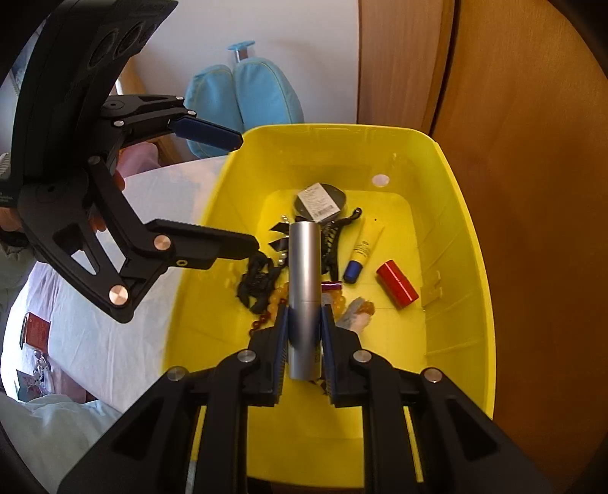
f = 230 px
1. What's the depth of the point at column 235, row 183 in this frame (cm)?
around 23.6 cm
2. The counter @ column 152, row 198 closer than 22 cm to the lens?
no
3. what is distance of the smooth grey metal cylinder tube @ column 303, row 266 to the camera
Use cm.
around 11.9 cm
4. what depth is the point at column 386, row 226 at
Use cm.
around 30.4 cm
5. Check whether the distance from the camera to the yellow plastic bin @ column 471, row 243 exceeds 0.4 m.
no
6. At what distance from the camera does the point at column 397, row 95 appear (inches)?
around 16.9 in
